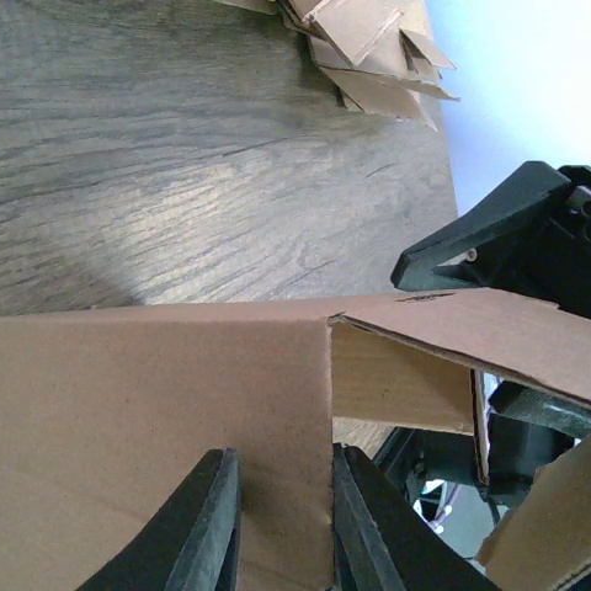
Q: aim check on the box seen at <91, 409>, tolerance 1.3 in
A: Nope.
